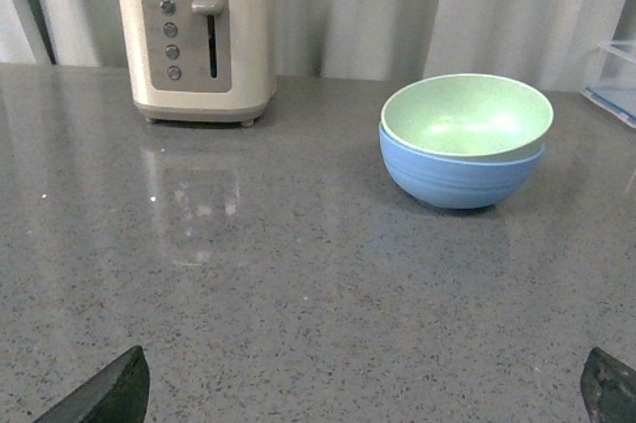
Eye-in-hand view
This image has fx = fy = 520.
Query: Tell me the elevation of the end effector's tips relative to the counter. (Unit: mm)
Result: 124
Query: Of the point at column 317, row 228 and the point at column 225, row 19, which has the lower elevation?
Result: point at column 317, row 228
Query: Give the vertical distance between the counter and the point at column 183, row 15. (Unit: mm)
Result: 121
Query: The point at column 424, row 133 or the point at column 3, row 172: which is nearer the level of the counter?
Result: point at column 3, row 172
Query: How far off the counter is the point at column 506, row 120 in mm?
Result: 60
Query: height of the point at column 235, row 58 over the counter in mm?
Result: 82
